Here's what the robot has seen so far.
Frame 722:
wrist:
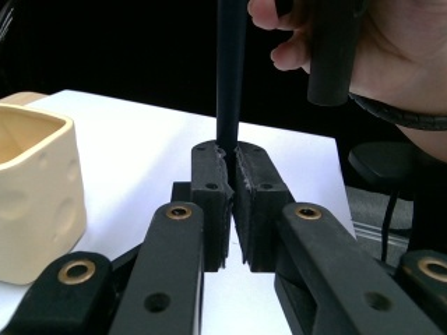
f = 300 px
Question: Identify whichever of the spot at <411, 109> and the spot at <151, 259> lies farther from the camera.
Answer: The spot at <411, 109> is further.

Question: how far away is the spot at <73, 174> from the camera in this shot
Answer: Looks like 9 inches.

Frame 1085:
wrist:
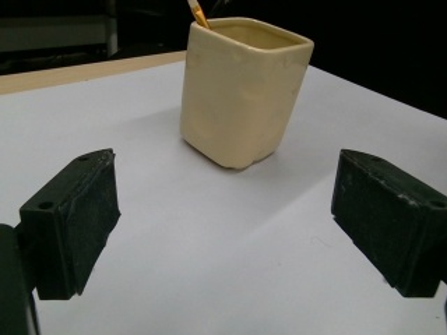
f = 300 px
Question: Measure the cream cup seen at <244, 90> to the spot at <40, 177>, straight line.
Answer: The distance is about 7 inches.

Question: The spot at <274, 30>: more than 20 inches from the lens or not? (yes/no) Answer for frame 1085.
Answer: No.

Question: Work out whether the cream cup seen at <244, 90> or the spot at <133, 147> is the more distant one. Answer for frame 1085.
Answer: The spot at <133, 147> lies farther out.

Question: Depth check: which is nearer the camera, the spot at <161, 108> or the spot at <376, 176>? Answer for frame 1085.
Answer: It looks like the spot at <376, 176> is nearer.

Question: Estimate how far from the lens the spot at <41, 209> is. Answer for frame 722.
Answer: Close to 8 inches.

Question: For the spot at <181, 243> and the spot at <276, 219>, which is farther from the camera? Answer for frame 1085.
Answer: That's the spot at <276, 219>.

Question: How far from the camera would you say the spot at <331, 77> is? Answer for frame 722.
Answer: About 7 inches.

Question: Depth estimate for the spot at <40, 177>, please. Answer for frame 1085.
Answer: Depth: 9 inches.

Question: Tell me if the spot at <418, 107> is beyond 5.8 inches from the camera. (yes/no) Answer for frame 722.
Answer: Yes.

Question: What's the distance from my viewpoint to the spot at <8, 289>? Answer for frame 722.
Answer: 9 inches or so.

